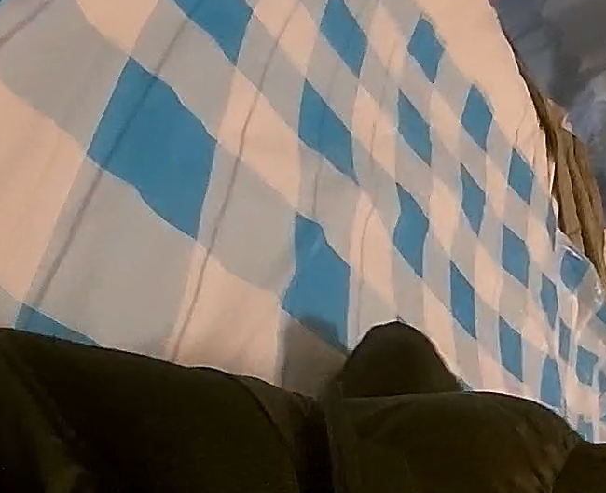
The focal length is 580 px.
From where the picture was taken, the large black garment located at (x=117, y=490) is about 7.2 centimetres away.
The surface at (x=517, y=113) is at a depth of 67.0 centimetres.
The picture puts the surface at (x=434, y=117) at a depth of 51.5 centimetres.
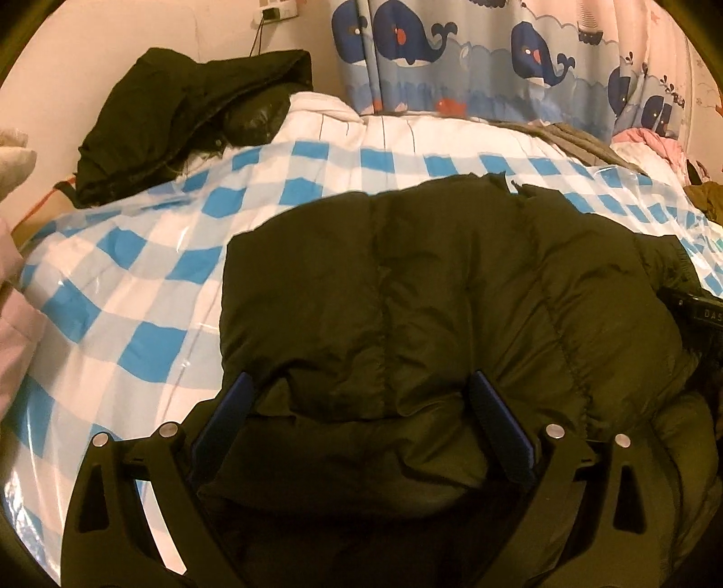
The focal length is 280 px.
From where the picture was taken, the bed located at (x=136, y=290) is about 20.5 centimetres away.
The surface at (x=514, y=462) is at a depth of 6.6 centimetres.
The picture puts the surface at (x=252, y=341) at a depth of 12.5 centimetres.
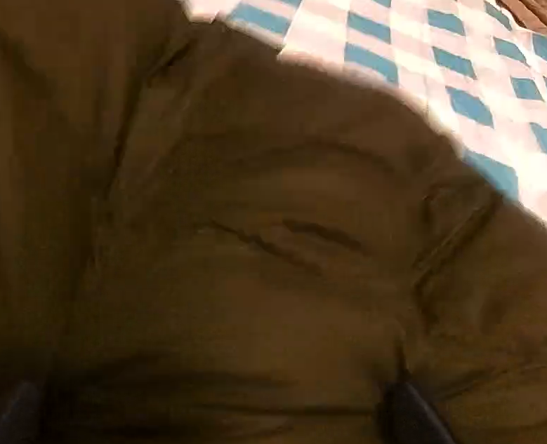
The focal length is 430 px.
From where the picture was taken, the surface at (x=361, y=4) is about 50.1 centimetres away.
The surface at (x=314, y=1) is at a depth of 46.0 centimetres.
The picture puts the surface at (x=411, y=29) at a depth of 50.2 centimetres.
